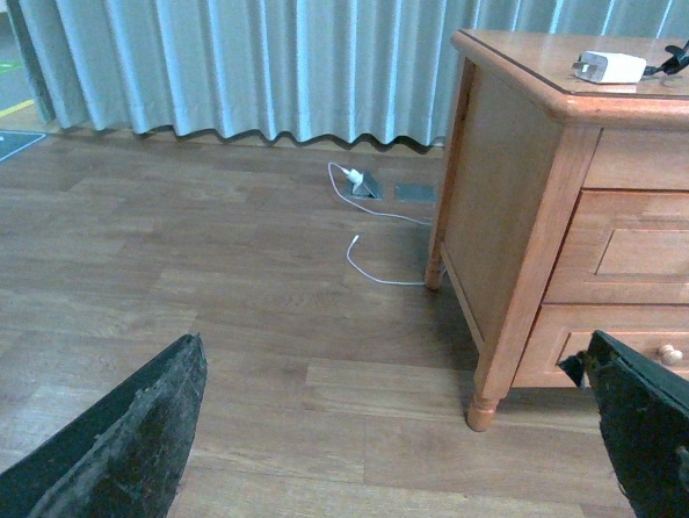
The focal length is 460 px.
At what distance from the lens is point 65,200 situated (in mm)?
1296

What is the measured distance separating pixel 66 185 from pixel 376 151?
101.6 cm

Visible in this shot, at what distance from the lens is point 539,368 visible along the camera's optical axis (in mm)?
624

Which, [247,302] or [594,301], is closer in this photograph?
[594,301]

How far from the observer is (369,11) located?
149.2 cm

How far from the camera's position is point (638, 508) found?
0.083m

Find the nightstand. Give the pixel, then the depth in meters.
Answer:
(506,172), 0.572 meters

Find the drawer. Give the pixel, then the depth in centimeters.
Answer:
(645, 249), 51.2 centimeters

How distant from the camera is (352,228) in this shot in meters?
1.234

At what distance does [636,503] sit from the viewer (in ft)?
0.273

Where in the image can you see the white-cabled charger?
[354, 175]

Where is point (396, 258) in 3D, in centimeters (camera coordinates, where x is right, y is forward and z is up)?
(12.4, 112.0, 0.1)

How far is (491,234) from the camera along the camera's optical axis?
63.7 cm

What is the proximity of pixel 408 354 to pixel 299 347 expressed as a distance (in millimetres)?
203

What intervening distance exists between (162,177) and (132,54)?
0.487 meters

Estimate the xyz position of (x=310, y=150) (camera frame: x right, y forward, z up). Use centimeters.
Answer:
(-12.4, 168.0, 39.3)

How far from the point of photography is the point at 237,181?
144.3cm

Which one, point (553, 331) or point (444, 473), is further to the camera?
point (444, 473)

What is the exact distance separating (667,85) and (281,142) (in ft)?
4.657
